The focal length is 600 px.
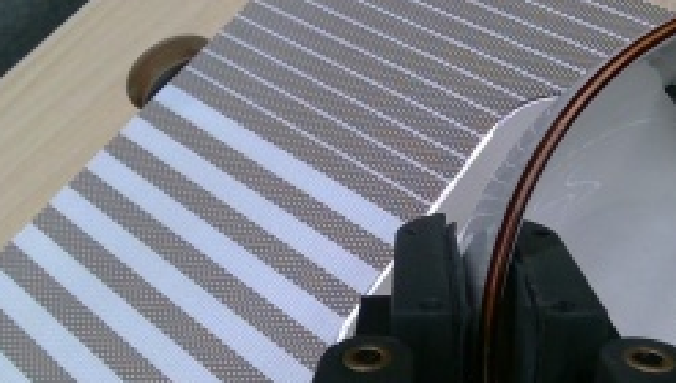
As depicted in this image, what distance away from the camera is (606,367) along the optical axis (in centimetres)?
6.3

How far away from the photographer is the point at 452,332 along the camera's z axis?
0.076 meters

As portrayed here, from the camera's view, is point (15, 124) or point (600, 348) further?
point (15, 124)

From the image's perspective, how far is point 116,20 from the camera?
34.7 cm

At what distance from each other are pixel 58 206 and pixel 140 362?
0.303 ft

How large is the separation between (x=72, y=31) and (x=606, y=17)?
0.915 feet

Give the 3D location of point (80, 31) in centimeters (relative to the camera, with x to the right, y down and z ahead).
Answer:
(-13.7, -8.6, 35.0)

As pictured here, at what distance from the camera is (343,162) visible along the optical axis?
26.2 centimetres

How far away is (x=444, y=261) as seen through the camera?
0.092m

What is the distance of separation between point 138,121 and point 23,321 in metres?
0.103

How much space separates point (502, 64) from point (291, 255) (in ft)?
0.416

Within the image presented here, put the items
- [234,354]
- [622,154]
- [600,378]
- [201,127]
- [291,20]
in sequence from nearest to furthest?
[600,378] → [622,154] → [234,354] → [201,127] → [291,20]

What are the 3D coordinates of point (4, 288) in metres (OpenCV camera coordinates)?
(-0.142, 0.043, 0.275)

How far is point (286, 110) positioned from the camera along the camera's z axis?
285 millimetres

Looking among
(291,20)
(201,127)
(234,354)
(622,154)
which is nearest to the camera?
(622,154)

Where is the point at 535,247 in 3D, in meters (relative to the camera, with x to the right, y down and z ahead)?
(0.031, 0.009, 0.089)

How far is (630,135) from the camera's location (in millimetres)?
116

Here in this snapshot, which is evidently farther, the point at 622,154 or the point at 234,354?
the point at 234,354

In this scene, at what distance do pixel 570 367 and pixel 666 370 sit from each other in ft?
0.039

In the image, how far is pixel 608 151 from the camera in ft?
0.395

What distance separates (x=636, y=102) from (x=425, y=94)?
0.542 ft

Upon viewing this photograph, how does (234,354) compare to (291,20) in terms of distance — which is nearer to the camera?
(234,354)

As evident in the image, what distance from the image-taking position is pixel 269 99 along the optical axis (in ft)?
0.952
